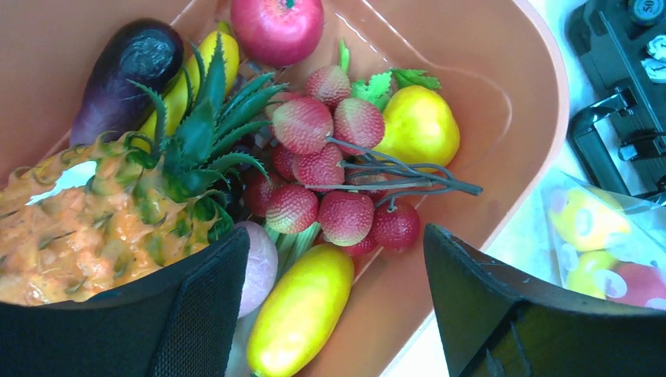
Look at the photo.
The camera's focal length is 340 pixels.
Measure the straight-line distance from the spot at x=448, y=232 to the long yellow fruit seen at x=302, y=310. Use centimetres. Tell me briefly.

roughly 14.6 centimeters

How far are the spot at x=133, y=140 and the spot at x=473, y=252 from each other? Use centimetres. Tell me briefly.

Looks like 20.1 centimeters.

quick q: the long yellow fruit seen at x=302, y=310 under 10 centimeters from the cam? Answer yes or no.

No.

